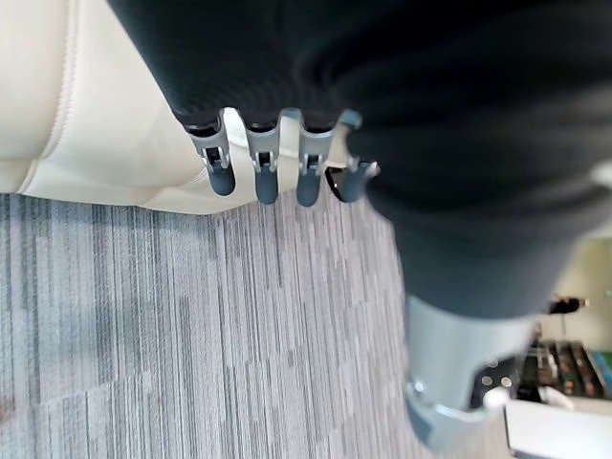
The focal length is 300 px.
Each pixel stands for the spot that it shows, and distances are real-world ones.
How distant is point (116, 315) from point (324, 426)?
897 millimetres

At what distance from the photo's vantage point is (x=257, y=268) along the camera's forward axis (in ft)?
3.128

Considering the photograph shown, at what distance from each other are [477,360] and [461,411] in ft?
0.113

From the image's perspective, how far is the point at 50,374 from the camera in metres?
0.534

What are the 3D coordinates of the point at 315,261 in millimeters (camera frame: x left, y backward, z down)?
(-14, -1208, 59)

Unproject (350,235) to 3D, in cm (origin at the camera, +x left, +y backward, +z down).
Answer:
(-18.9, -145.4, -5.5)

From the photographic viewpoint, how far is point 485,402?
107mm

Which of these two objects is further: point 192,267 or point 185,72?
point 192,267

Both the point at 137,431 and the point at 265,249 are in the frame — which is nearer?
the point at 137,431

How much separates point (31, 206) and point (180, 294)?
0.333 meters

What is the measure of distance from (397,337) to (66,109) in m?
1.825

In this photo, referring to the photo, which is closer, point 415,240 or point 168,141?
point 415,240

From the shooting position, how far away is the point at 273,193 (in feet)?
0.673

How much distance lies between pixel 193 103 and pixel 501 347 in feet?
0.339

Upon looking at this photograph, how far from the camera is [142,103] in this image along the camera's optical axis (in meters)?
0.323

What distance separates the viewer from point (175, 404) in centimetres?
71.3

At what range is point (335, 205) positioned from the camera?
4.493ft

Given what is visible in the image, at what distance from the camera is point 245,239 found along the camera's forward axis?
922 mm

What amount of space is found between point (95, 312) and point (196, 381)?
0.300 meters

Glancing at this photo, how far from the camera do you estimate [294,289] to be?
1.089m

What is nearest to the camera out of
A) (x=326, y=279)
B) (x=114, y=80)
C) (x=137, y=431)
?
(x=114, y=80)

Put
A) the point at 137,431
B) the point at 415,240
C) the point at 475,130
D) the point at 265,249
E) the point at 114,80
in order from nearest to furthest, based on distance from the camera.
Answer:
1. the point at 475,130
2. the point at 415,240
3. the point at 114,80
4. the point at 137,431
5. the point at 265,249

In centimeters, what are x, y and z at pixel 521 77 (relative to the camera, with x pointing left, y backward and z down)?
(-3.0, -4.2, -2.4)
